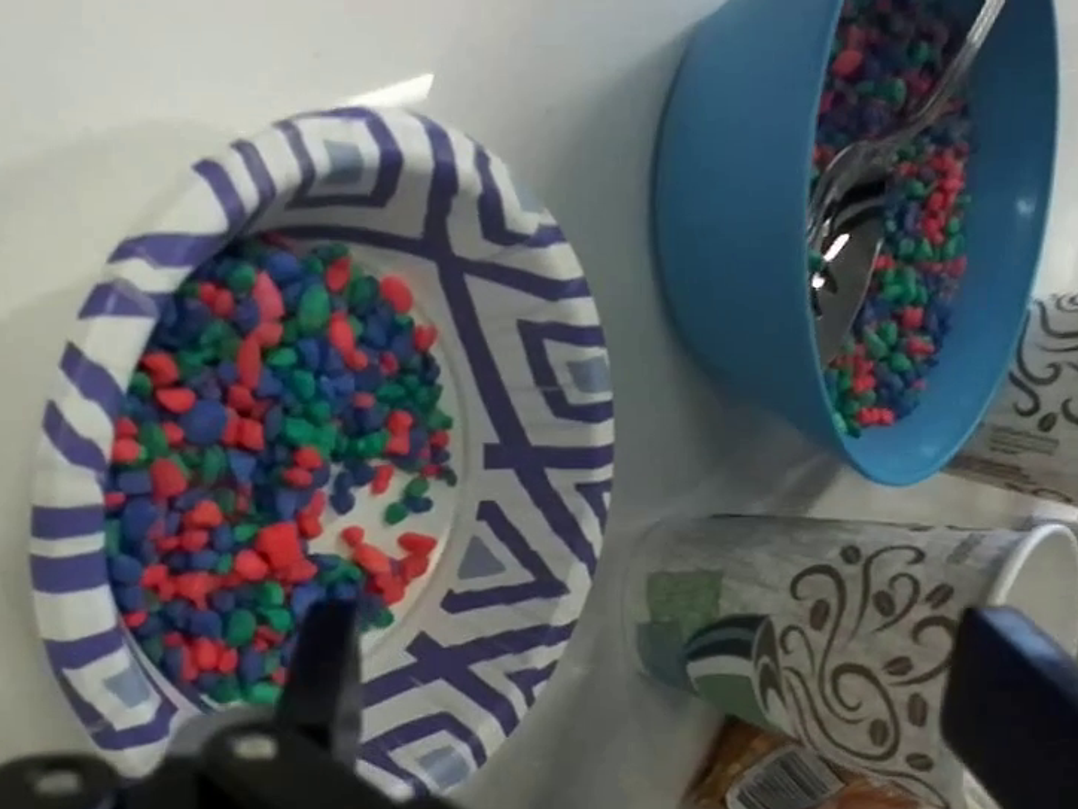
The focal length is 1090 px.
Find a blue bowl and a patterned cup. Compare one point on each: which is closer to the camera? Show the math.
Blue bowl: pixel (740, 109), depth ≈ 28.1 cm
Patterned cup: pixel (792, 613), depth ≈ 31.1 cm
Comparison: 28.1 < 31.1
Closer: blue bowl
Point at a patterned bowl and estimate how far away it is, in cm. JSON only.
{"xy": [356, 176], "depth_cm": 20.9}
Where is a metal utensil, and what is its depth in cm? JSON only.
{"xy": [859, 166], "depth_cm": 33.3}
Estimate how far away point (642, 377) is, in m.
0.339
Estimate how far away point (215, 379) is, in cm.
21.8
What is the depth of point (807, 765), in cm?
41.4
